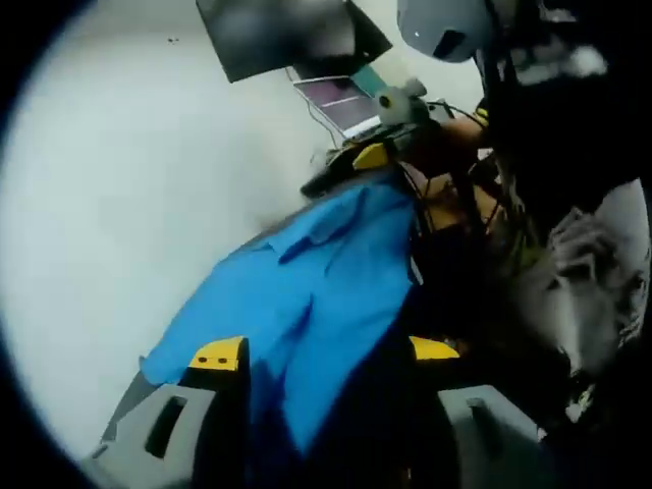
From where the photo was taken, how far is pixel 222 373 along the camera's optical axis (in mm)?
72

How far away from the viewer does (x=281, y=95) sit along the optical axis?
4.967 ft

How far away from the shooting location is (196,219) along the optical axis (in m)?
0.728

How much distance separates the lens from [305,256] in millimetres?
278

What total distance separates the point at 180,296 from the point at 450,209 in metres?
1.680

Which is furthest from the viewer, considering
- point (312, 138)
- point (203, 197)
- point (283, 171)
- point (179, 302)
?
point (312, 138)

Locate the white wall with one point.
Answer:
(123, 203)

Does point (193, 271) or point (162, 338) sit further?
point (193, 271)

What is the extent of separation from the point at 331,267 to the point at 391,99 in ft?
0.860

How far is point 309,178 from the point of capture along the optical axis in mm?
1486

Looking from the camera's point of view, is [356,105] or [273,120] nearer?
[356,105]

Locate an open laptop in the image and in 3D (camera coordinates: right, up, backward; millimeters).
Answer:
(342, 102), at (37, 454, -578)

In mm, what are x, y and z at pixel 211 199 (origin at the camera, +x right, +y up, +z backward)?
(-513, 198, -812)

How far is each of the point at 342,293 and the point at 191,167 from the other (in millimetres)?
923

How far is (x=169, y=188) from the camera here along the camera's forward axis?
0.647 m

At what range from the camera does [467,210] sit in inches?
43.68

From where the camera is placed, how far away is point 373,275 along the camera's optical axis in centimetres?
16.9

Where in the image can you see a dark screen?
(284,37)

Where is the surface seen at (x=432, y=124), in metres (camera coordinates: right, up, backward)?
(0.157, 0.187, -0.270)
